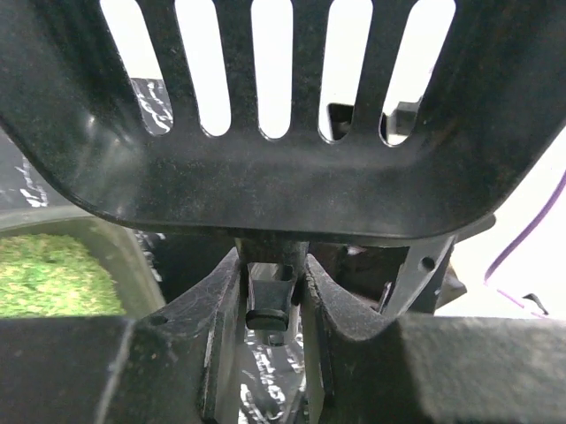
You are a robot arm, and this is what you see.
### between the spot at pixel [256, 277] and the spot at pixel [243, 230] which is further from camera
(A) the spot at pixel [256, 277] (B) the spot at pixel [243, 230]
A

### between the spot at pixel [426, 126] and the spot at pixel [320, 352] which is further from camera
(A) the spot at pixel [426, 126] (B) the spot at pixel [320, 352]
A

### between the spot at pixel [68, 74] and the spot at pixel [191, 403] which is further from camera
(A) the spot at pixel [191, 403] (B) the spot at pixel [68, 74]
B

